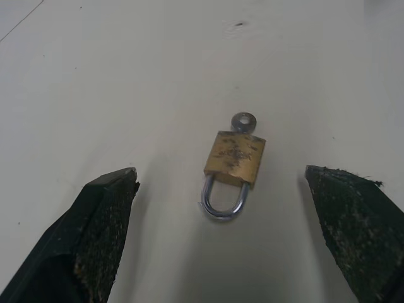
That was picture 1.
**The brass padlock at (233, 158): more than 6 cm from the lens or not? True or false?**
true

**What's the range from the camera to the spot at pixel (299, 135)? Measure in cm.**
11.9 cm

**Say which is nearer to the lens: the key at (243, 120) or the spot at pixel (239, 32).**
the key at (243, 120)

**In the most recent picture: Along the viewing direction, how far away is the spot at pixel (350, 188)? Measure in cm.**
7.2 cm

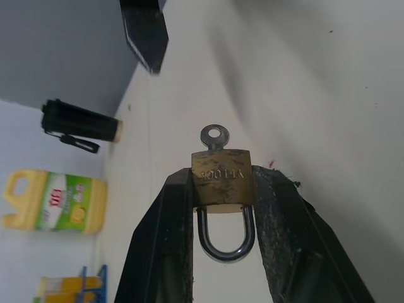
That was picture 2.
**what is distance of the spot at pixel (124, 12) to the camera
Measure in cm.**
16.0 cm

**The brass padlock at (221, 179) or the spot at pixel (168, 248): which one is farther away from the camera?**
the brass padlock at (221, 179)

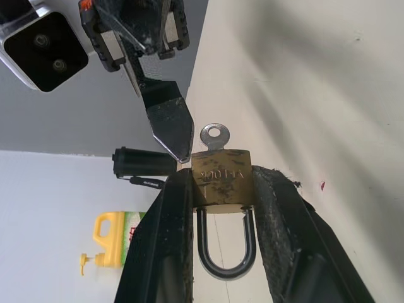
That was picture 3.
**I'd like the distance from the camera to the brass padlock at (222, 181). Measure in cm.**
9.2 cm

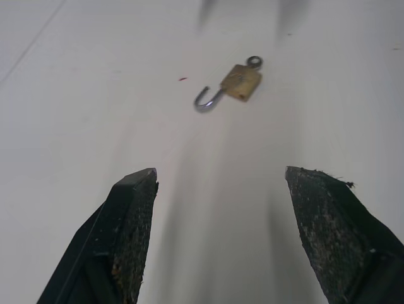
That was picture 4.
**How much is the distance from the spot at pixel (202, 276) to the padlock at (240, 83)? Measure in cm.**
13.1 cm

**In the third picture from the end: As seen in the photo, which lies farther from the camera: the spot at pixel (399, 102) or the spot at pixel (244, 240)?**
the spot at pixel (399, 102)

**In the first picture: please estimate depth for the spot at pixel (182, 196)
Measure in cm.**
11.4 cm

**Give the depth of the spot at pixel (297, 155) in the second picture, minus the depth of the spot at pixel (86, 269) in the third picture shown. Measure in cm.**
-49.0 cm

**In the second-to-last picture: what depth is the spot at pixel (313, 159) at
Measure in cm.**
16.7 cm

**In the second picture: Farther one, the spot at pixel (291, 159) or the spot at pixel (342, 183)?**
the spot at pixel (291, 159)

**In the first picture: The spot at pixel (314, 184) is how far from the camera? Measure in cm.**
9.4 cm

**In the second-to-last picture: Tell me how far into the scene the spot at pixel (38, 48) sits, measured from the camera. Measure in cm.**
14.5 cm

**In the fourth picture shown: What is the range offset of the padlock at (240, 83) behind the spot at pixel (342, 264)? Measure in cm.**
11.6 cm

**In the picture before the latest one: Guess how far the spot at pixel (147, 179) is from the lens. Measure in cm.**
63.9 cm

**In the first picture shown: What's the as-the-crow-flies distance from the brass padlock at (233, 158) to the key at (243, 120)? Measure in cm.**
2.7 cm

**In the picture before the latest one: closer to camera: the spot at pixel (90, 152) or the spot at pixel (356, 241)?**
the spot at pixel (356, 241)

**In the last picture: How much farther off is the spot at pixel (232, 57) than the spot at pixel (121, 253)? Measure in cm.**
13.5 cm

